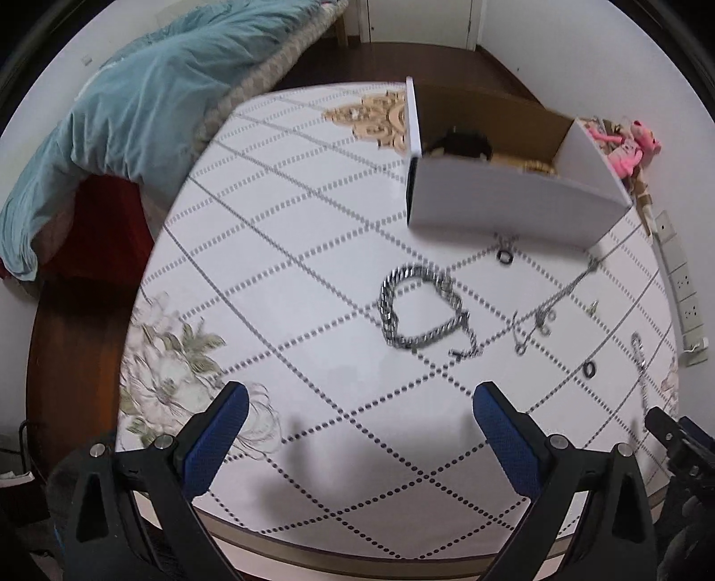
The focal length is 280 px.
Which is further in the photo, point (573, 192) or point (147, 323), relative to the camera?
point (147, 323)

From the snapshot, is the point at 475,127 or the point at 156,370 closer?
the point at 156,370

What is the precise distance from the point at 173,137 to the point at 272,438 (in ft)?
1.112

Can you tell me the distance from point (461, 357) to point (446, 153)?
194mm

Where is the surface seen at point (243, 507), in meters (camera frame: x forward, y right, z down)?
(0.139, -0.080, 0.141)

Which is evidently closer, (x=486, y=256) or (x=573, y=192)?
(x=573, y=192)

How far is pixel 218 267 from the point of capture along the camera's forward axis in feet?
0.674

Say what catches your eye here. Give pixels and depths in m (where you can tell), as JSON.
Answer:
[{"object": "blue quilt", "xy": [135, 112]}, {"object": "heavy silver chain", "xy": [420, 308]}, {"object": "thin chain", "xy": [562, 294]}, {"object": "white patterned table", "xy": [276, 250], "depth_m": 0.207}, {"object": "open white box", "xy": [514, 206], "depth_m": 0.165}]

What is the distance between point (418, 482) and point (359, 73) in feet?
5.893

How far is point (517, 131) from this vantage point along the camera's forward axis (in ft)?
0.676

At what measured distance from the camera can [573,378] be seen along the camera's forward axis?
15.5 cm

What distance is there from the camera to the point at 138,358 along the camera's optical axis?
181mm

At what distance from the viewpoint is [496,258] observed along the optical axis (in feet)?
0.632

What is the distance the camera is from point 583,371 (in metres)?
0.155

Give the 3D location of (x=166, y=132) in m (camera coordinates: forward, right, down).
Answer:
(0.215, -0.228, -0.202)

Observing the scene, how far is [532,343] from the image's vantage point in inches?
6.60

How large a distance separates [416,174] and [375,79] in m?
1.531

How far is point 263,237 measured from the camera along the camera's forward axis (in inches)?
8.37
